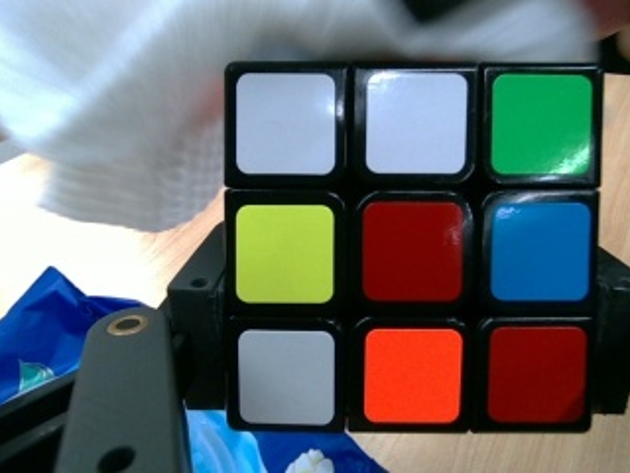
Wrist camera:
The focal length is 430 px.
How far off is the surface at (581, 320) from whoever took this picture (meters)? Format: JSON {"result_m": 0.067}
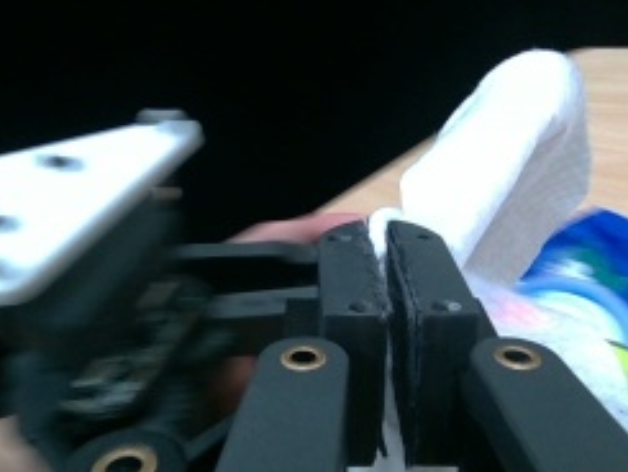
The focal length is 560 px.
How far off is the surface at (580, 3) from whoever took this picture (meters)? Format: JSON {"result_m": 1.258}
